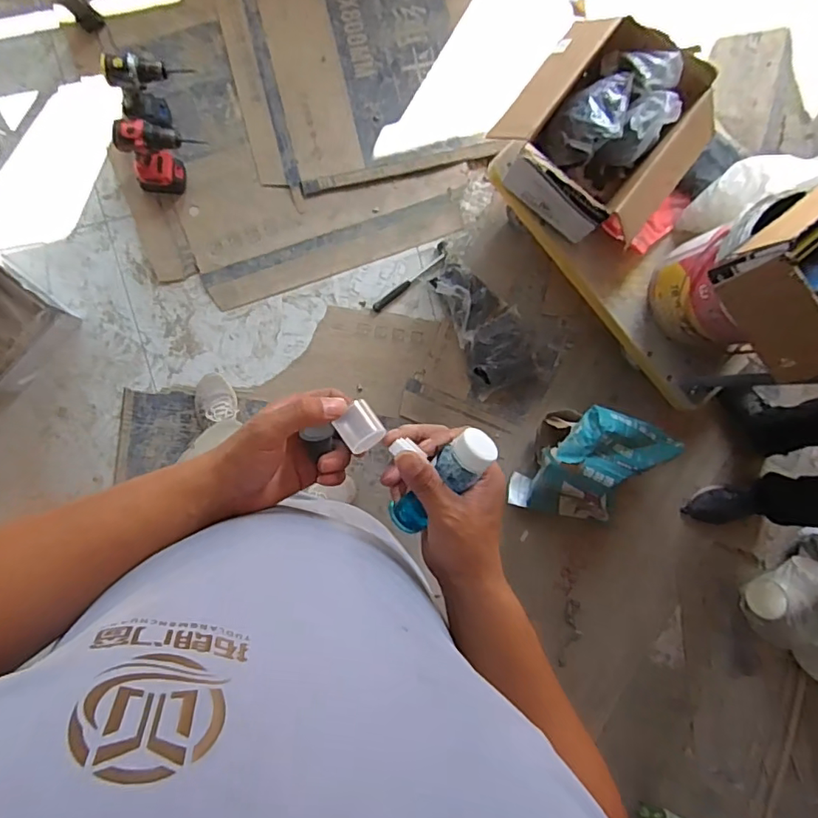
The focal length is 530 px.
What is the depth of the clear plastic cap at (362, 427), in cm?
41.7
